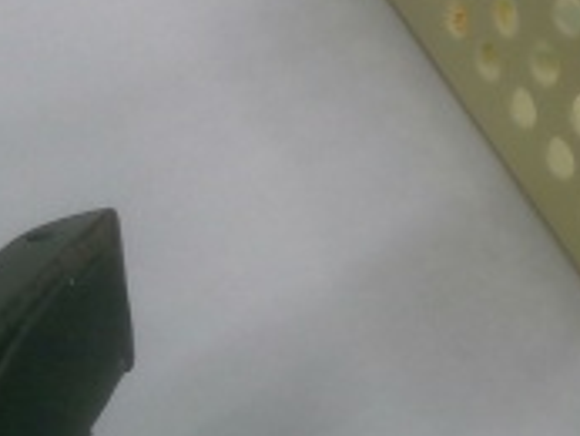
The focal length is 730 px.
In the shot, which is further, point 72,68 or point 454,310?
point 72,68

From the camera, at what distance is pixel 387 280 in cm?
16.7

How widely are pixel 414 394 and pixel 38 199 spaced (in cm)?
9.5

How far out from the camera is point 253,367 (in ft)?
0.509

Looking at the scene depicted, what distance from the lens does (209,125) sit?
0.184 meters

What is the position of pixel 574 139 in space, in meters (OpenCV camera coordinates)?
(0.060, -0.016, 0.146)

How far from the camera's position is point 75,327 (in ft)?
0.272

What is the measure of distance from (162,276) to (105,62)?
0.207ft

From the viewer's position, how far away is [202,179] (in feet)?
0.579

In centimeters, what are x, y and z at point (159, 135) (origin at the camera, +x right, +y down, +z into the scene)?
(-3.1, -2.0, 18.2)

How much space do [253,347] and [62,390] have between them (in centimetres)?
7.9

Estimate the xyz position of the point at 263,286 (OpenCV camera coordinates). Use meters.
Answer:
(-0.005, 0.015, 0.164)

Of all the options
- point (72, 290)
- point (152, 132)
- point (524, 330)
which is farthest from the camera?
point (152, 132)

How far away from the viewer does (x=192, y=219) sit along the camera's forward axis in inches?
6.74

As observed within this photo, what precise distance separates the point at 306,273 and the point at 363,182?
2.9 centimetres

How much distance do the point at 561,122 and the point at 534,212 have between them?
0.111 ft

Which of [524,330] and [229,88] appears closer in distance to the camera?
[524,330]

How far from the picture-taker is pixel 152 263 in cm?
16.5

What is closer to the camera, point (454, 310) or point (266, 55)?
point (454, 310)

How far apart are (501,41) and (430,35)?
0.107 feet

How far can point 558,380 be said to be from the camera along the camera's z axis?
15.6cm

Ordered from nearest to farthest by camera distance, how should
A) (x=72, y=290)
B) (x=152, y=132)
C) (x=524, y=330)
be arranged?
(x=72, y=290) < (x=524, y=330) < (x=152, y=132)

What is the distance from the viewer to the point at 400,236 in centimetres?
17.2
